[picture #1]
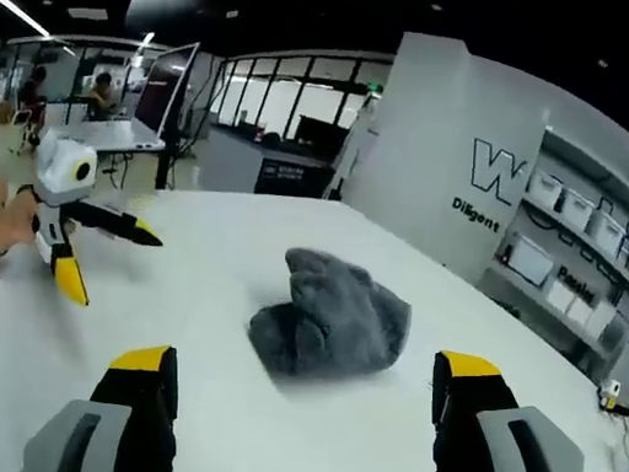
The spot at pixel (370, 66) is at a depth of 3.2 metres.
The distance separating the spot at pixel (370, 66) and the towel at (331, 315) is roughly 4.0 metres.
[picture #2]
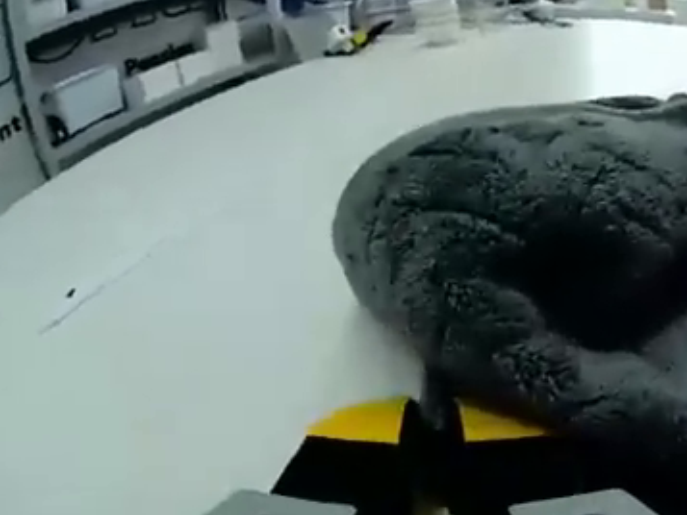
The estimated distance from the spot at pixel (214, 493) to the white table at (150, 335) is 0.1 metres.
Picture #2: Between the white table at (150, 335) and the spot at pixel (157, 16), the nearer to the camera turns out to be the white table at (150, 335).
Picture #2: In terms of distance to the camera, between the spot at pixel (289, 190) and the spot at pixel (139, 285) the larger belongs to the spot at pixel (289, 190).
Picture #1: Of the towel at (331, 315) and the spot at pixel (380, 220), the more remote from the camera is the spot at pixel (380, 220).
